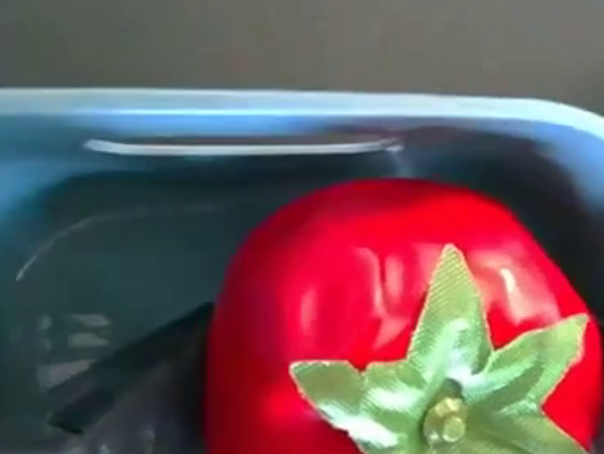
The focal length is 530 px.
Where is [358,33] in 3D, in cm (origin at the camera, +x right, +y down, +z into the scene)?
(1.6, -5.4, 14.7)

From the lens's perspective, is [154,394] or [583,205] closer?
[154,394]

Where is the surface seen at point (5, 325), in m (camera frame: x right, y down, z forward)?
(-0.074, 0.025, 0.138)

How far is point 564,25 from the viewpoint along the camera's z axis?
6.08 inches

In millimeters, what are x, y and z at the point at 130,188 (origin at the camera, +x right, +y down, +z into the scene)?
(-42, -9, 134)

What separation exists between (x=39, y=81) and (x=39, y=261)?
0.045 metres

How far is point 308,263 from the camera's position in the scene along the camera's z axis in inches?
3.12

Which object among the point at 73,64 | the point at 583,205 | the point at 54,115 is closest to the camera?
the point at 54,115

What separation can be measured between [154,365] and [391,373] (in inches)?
1.33

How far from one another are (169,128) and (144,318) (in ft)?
0.265

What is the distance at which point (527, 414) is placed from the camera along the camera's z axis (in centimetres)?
7.4

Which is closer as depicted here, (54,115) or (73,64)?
(54,115)

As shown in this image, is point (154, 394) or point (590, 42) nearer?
point (154, 394)

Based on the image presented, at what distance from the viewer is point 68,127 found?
0.073 metres

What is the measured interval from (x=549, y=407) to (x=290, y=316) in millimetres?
43

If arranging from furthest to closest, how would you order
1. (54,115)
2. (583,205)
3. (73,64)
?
(73,64), (583,205), (54,115)

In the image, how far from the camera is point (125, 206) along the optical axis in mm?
138

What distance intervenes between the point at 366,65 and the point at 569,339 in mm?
98

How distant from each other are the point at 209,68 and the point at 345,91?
0.123 ft

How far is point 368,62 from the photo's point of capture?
148 mm

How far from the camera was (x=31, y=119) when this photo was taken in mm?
67

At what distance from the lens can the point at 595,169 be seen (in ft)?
0.277

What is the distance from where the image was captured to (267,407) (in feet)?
0.259
